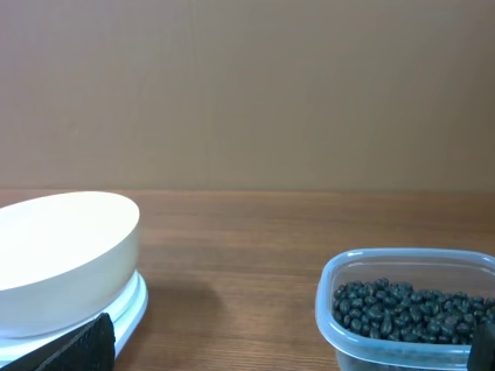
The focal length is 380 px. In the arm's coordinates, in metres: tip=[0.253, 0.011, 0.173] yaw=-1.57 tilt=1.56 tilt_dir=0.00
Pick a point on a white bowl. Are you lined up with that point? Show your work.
White bowl: pixel (34, 265)
Where the gripper would land if lowered vertically: below the image
Gap right in the image ≈ -0.267 m
Gap up in the image ≈ 0.238 m
Image right, in the arm's axes = (cos(yaw), sin(yaw)) = (cos(-1.57), sin(-1.57)) = (0.001, -1.000)
Image up, in the arm's axes = (-sin(yaw), cos(yaw)) = (1.000, 0.001)
Move = gap right · image right + gap up · image up = -0.267 · (0.001, -1.000) + 0.238 · (1.000, 0.001) = (0.238, 0.267) m
Goal = tip + move = (0.253, 0.011) + (0.238, 0.267) = (0.491, 0.278) m
Length of the move = √(0.238² + 0.267²) = 0.358 m
Lined up (within 0.02 m)? 0.358 ≥ 0.02, so no
